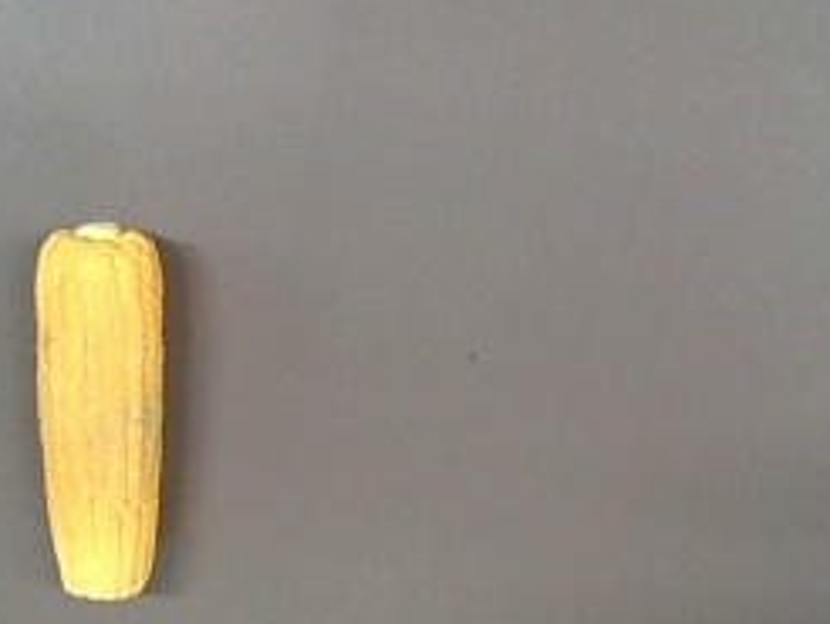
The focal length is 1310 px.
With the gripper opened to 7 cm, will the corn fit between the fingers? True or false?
true
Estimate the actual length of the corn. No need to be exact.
16 cm
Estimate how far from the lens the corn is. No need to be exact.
53 cm
